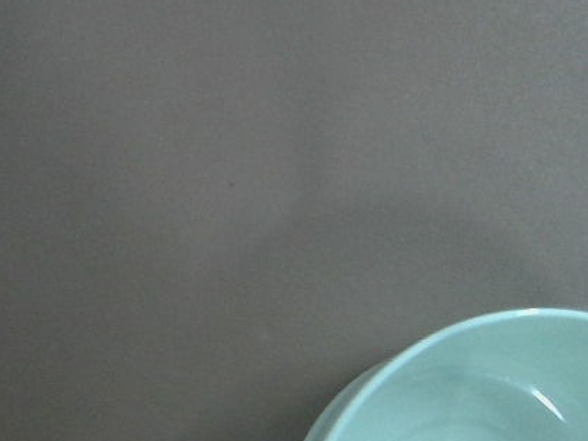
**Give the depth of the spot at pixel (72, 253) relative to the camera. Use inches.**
The spot at pixel (72, 253) sits about 7.2 inches away.

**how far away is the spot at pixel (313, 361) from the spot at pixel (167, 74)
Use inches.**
roughly 3.7 inches

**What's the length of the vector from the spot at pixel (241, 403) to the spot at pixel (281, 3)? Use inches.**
They're about 4.6 inches apart.

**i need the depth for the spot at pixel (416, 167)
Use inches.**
Approximately 8.0 inches.

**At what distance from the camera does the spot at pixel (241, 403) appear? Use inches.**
That's 7.5 inches.

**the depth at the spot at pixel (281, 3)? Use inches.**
7.8 inches, roughly.

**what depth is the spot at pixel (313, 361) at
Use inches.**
I'd say 7.7 inches.

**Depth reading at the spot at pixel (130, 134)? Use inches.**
It's 7.4 inches away.

